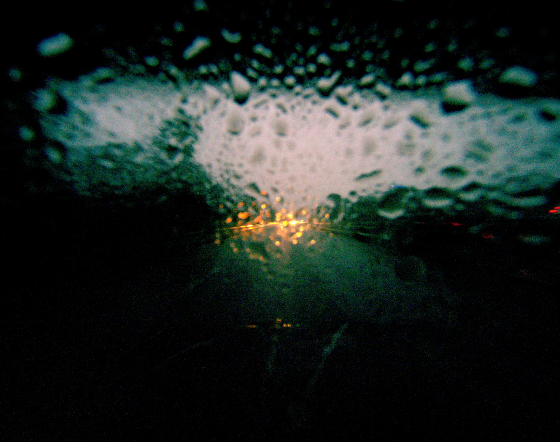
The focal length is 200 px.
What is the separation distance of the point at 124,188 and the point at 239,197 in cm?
2484

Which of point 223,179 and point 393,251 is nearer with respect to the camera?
point 393,251

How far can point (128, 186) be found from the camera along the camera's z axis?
5032 cm

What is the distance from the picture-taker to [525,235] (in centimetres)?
505

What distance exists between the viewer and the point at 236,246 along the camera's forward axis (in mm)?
14366

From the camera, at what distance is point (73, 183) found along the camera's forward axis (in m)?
42.4

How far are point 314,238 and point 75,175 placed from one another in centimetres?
5707

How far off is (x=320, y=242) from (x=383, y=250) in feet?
15.9

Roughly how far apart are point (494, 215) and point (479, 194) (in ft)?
270

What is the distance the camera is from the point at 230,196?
52.8 m

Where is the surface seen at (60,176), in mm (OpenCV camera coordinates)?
(-49182, -10468, 43837)

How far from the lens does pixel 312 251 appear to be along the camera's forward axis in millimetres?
10400

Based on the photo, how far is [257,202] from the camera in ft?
247

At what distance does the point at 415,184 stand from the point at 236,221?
2368 inches

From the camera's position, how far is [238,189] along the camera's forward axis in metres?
48.7

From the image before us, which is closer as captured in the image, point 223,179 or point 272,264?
point 272,264

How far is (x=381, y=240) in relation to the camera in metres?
13.0

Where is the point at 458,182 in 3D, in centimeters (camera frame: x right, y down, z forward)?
(5932, -1368, 6583)

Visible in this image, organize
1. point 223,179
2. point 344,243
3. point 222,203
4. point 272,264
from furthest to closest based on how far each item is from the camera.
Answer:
point 223,179
point 222,203
point 344,243
point 272,264

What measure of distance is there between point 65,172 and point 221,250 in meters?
55.6

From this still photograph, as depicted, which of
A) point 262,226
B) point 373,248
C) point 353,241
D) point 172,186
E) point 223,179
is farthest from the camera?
point 262,226

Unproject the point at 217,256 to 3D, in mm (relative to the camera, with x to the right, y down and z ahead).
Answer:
(-3284, 1735, 10168)
